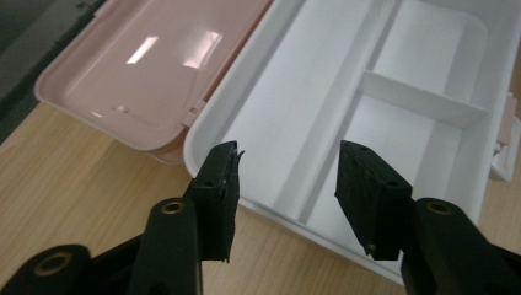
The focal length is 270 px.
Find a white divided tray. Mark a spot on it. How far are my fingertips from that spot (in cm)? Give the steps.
Where the fingertips would meet: pixel (283, 165), depth ~ 11.4 cm
White divided tray: pixel (317, 64), depth ~ 20.6 cm
Forward = object depth - fingertip depth = 20.6 - 11.4 = 9.2 cm
Right of the fingertips ~ 3.4 cm
Down from the fingertips ~ -7.2 cm
Total distance = sqrt(forward**2 + right**2 + down**2) = sqrt(9.2**2 + 3.4**2 + (-7.2)**2) = 12.2 cm
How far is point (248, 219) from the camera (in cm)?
26.6
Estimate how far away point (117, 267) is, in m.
0.060
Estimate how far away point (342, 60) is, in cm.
20.6
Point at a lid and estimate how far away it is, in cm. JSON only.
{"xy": [133, 78], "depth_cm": 23.7}
